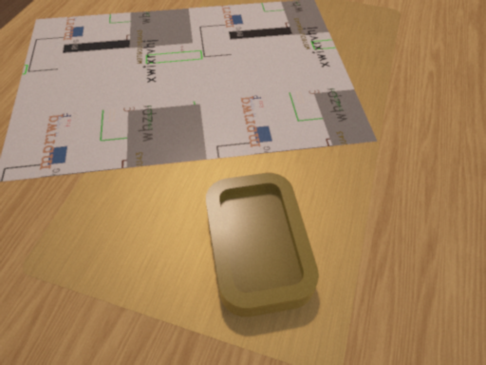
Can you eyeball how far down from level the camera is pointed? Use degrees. 54
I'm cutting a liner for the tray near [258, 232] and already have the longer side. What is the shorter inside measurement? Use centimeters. 4.3
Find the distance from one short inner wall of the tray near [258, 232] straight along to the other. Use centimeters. 7.5
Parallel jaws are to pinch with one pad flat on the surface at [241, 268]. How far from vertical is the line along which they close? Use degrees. 0
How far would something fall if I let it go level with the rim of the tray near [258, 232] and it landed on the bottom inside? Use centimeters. 0.8
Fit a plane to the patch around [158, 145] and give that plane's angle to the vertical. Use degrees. 90
